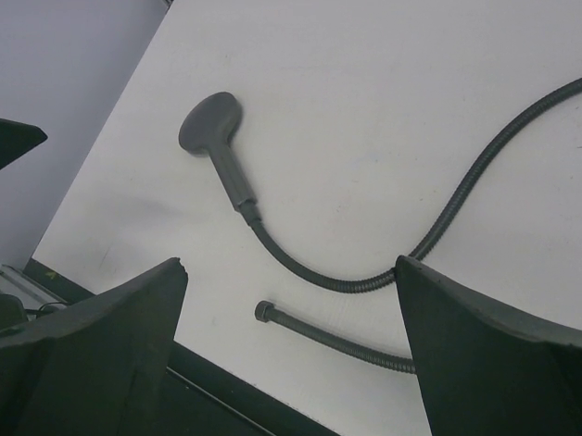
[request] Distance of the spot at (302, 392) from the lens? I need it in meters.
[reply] 0.377 m
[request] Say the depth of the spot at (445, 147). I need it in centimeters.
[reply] 41.1 cm
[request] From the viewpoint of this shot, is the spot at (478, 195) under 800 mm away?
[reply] Yes
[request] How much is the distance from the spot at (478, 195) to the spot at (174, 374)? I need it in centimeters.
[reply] 41.4 cm
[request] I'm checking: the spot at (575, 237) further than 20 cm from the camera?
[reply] Yes
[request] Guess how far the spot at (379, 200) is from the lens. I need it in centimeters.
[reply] 42.2 cm
